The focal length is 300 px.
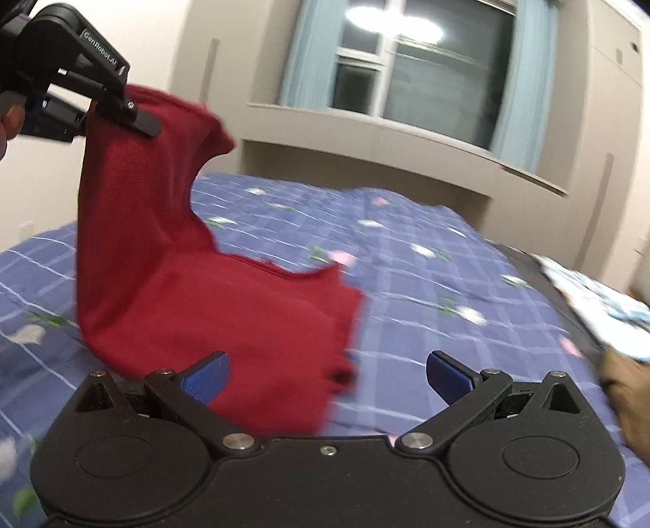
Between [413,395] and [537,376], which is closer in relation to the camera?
[413,395]

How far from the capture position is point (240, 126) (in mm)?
1446

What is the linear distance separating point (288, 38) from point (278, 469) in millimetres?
2146

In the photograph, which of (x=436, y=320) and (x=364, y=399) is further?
(x=436, y=320)

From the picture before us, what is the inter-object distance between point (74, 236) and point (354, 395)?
509 millimetres

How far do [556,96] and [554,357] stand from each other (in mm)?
2053

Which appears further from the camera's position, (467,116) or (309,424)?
(467,116)

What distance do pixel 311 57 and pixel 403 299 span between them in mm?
1843

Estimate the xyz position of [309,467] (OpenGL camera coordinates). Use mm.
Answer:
(-3, -38, -47)

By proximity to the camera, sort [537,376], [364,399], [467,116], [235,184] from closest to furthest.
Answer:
[364,399], [537,376], [235,184], [467,116]

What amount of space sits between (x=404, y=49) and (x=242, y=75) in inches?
47.91

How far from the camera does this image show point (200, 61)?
1323 mm

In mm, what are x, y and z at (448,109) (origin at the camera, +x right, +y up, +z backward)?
(875, 1117, -1856)

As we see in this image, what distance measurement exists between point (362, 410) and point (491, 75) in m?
2.48

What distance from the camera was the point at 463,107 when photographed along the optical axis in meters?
1.83

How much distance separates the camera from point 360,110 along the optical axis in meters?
1.93

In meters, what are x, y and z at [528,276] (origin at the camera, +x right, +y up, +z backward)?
(0.590, -0.028, -0.741)

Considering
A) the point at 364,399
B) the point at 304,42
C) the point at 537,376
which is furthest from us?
the point at 304,42

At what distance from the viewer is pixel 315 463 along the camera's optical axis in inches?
1.91

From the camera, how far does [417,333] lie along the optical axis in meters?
0.32

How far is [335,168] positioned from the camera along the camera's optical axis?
1799mm

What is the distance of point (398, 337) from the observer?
1.011 feet

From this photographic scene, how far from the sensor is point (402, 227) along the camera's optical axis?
0.74 m
